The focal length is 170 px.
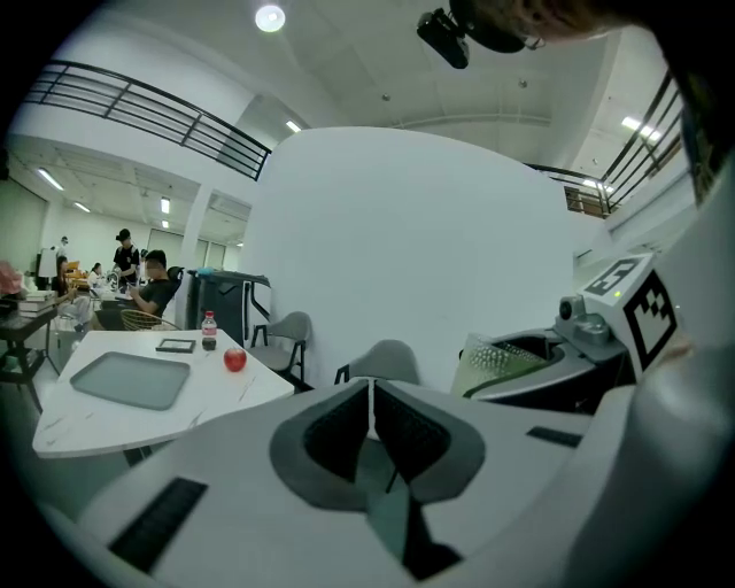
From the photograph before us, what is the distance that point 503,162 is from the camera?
852 millimetres

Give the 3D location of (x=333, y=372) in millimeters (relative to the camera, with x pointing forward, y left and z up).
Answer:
(1385, 298, -654)

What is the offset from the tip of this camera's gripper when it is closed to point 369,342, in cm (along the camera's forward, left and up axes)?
(114.2, 0.5, -29.5)

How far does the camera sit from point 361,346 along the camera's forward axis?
1280 mm

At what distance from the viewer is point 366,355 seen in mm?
1130

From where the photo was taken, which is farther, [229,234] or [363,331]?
[229,234]

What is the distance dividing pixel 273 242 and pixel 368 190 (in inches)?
52.90

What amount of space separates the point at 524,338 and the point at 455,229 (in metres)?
1.074

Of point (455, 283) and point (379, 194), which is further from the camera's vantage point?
point (379, 194)

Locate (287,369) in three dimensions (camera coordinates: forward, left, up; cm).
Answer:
(117.7, 60.8, -55.3)

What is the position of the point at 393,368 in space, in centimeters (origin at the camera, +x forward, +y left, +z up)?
(107.1, -15.8, -47.1)

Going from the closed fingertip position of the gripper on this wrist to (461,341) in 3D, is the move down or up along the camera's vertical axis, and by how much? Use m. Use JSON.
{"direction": "down", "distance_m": 0.225}

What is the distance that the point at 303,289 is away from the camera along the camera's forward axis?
1618 mm

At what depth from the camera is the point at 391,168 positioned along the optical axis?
1281 millimetres

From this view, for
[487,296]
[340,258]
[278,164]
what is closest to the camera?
[487,296]

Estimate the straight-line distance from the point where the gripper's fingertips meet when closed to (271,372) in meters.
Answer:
0.589

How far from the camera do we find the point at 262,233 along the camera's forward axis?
7.055ft

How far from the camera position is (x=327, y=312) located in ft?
4.774

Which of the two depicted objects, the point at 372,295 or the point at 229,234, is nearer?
the point at 372,295

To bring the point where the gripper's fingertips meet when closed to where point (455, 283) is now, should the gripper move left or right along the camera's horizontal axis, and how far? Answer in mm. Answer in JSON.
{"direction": "right", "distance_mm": 524}

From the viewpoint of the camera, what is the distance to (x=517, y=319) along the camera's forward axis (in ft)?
2.676

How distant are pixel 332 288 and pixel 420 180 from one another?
1116 mm

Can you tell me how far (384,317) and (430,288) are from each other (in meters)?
0.373

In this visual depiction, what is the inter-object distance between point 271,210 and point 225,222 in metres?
2.511

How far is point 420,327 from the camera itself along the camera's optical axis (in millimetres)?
1084

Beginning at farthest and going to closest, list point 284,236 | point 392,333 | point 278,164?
point 278,164 → point 284,236 → point 392,333

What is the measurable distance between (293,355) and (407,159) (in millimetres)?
1821
